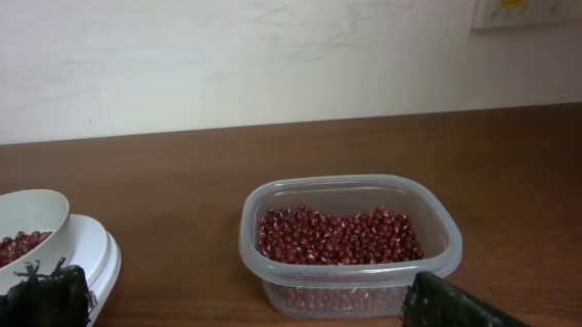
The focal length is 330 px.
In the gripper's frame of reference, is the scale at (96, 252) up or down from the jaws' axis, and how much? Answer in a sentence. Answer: It's 0.132m down in the gripper's frame.
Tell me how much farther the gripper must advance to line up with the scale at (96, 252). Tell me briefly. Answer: About 0.173m, forward only.
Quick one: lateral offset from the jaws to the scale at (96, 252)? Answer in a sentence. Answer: My estimate is 0.146m left.
